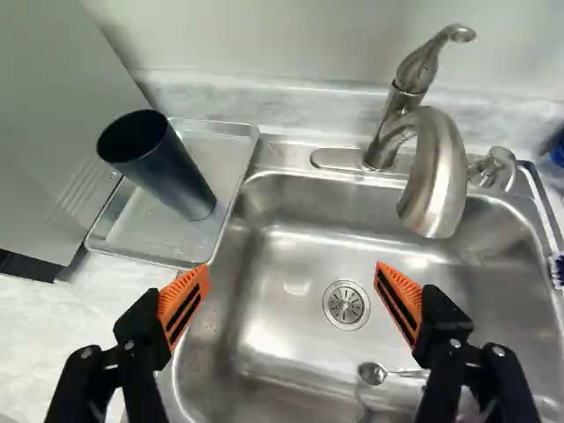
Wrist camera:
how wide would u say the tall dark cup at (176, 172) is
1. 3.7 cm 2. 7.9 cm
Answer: 2
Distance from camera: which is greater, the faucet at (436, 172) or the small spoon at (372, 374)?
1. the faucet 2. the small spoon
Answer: 2
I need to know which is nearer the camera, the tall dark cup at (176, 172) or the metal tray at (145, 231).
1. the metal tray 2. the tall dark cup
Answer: 2
